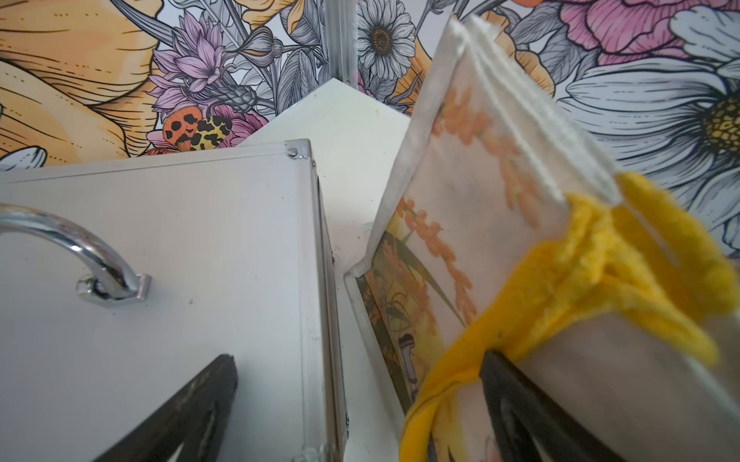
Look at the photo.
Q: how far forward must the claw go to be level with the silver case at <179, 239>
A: 5.3 centimeters from the fingertips.
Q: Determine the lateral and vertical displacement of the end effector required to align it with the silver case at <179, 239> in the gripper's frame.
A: It's 9.3 centimeters to the left and 2.1 centimeters up.
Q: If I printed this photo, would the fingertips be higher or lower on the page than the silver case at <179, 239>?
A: The fingertips are lower in the photo.
